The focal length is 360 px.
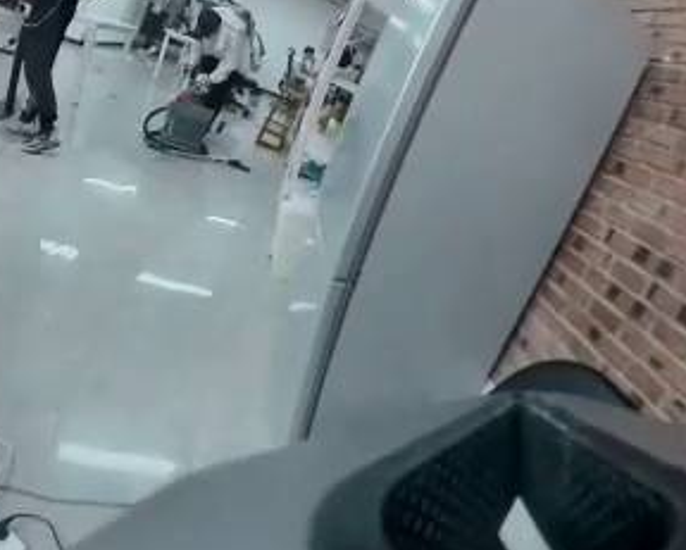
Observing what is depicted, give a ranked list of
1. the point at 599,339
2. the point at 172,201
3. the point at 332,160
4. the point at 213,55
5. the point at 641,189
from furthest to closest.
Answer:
1. the point at 213,55
2. the point at 172,201
3. the point at 332,160
4. the point at 599,339
5. the point at 641,189

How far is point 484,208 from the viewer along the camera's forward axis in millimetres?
730

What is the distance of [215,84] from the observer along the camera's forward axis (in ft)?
10.321

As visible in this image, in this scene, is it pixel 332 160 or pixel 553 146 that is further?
pixel 332 160

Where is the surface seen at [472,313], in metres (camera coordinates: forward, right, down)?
(0.885, 0.320, 0.105)

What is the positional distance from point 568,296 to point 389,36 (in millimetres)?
836

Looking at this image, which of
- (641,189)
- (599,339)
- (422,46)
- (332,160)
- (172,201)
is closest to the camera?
(422,46)

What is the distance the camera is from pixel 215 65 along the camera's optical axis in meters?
3.096

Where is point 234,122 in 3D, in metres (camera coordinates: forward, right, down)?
(4.258, -1.357, -1.709)

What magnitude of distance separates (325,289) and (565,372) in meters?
0.507

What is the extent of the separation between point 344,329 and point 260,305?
958mm

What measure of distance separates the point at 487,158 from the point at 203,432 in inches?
43.29

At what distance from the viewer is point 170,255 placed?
6.029ft

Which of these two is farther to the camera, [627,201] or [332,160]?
[332,160]

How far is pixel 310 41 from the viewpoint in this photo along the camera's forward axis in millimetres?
5175

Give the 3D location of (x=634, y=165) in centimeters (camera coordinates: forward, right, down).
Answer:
(64.6, 69.1, -26.1)

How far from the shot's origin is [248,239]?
221.0 centimetres

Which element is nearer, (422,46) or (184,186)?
(422,46)

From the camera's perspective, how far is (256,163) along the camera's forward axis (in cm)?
343.3

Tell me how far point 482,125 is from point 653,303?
0.548 m

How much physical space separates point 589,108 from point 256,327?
145.6 cm

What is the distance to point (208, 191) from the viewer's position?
2591mm

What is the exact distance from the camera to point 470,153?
66.1 centimetres
